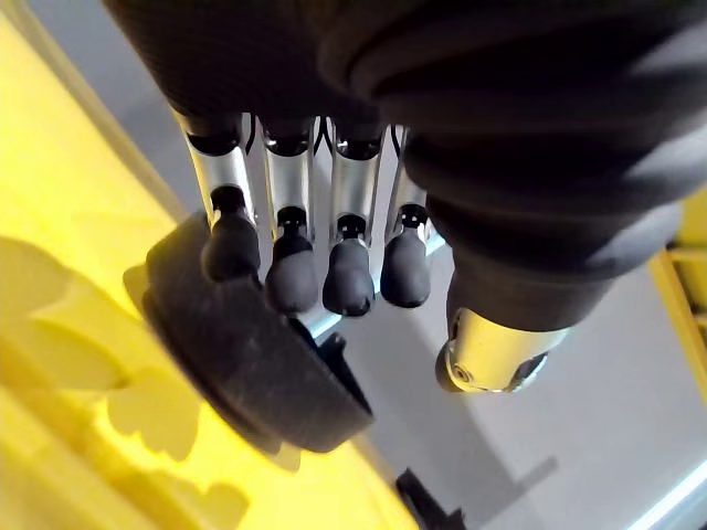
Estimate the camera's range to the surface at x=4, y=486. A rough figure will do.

It's about 3in away.

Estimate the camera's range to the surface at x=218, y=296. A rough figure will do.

It's about 6in away.

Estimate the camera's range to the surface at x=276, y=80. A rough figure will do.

It's about 3in away.

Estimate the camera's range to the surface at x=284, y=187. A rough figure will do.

It's about 5in away.

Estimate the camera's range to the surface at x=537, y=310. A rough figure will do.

It's about 4in away.

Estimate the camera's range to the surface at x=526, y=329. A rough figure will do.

It's about 4in away.

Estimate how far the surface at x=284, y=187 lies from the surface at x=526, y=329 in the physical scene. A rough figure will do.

Somewhere around 4in.

